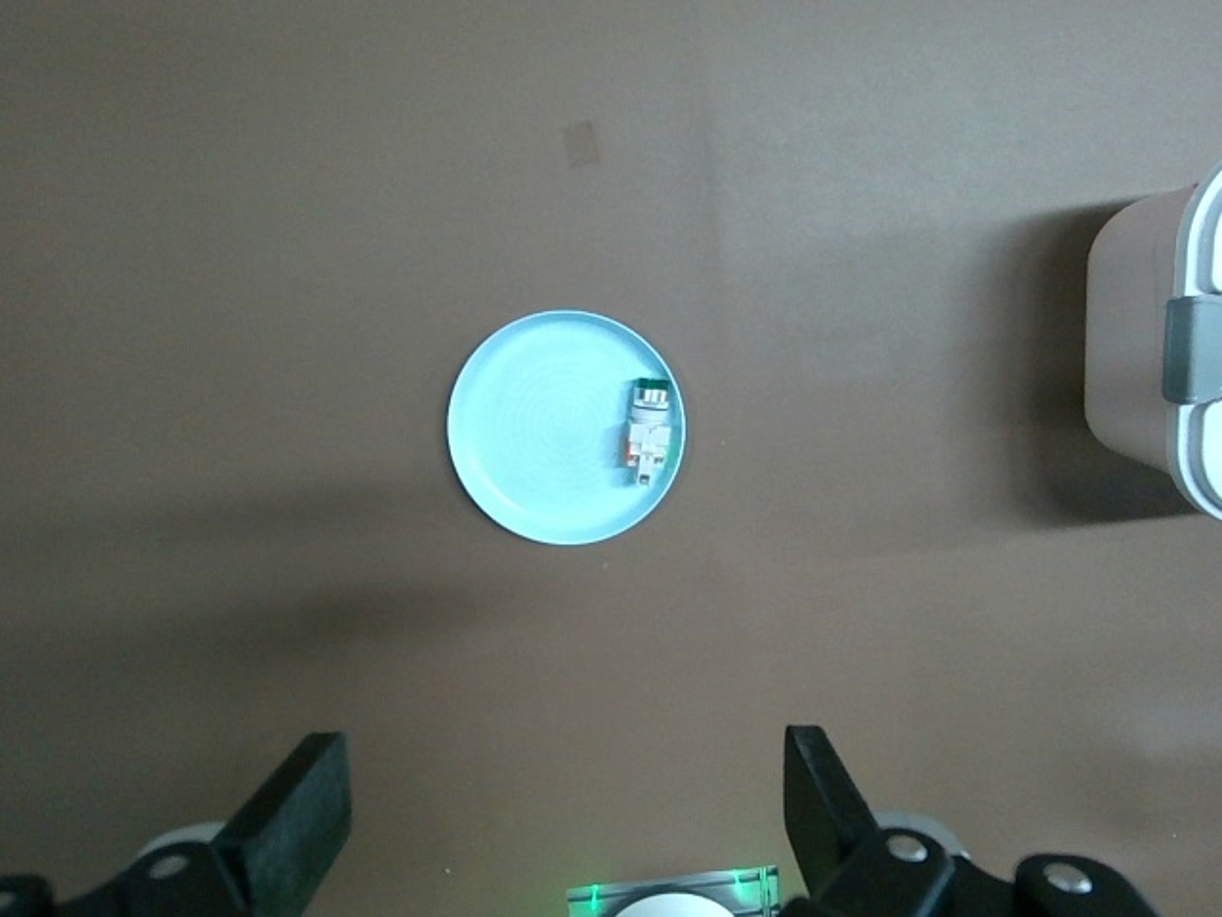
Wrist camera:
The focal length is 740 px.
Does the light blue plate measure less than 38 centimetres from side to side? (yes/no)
Yes.
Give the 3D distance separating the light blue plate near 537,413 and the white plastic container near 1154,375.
About 42.4 centimetres.
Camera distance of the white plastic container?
About 47.0 centimetres.
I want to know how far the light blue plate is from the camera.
About 58.6 centimetres.
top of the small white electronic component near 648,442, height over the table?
About 3.4 centimetres.
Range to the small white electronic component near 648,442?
About 56.0 centimetres.
